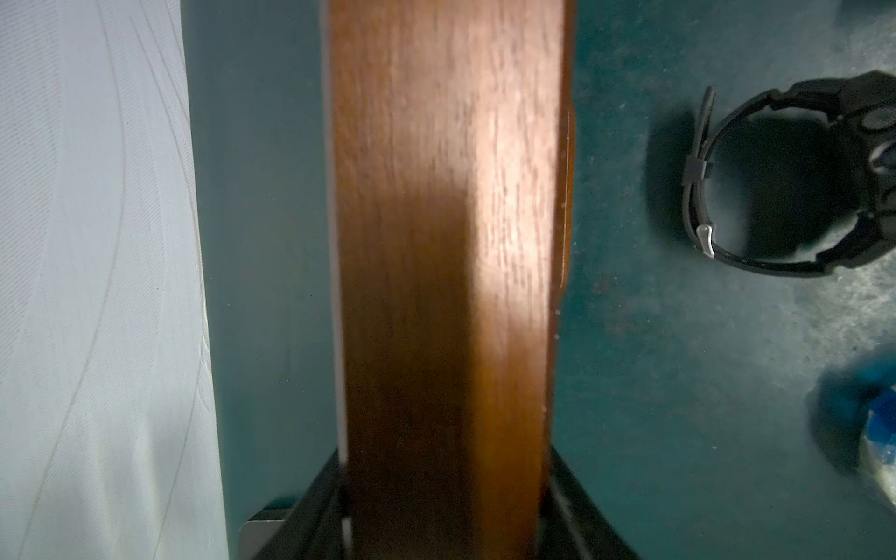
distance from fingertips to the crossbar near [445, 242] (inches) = 2.6
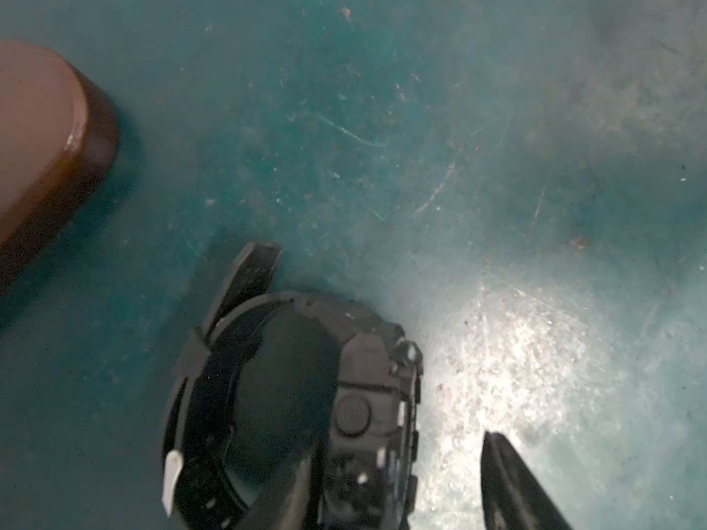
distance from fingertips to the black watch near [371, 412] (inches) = 1.1
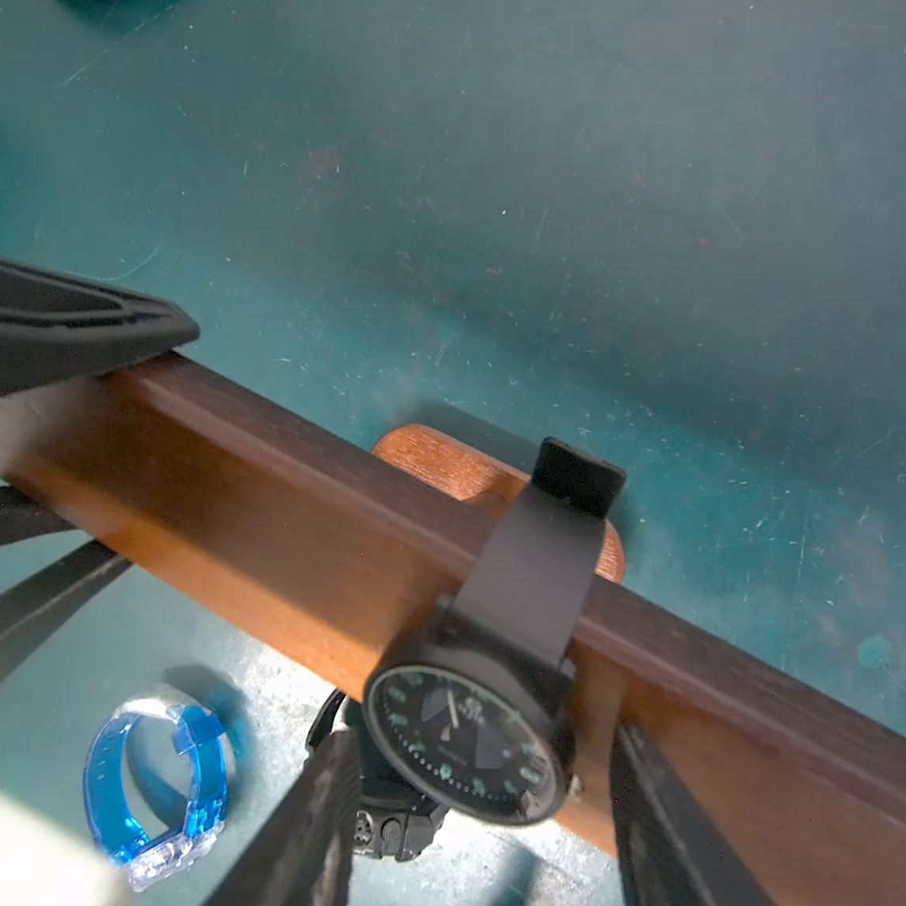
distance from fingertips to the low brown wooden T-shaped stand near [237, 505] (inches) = 2.7
